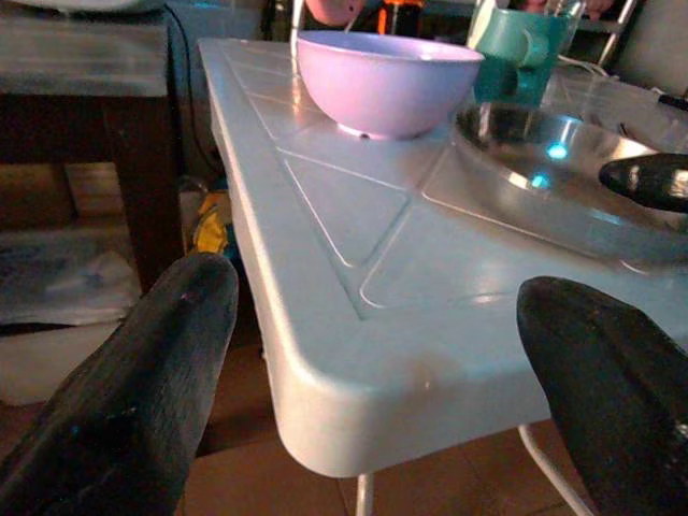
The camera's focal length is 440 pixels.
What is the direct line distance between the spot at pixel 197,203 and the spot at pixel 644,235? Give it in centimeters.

About 87.7 cm, straight-line.

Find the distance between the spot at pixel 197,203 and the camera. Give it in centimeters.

The spot at pixel 197,203 sits about 93.3 cm away.

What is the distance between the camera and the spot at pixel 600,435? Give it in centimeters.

It's about 7.0 cm away.

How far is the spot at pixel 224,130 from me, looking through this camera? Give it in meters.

About 0.334 m from the camera.

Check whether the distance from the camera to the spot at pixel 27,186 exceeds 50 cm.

Yes.

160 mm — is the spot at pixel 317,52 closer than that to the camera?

No.

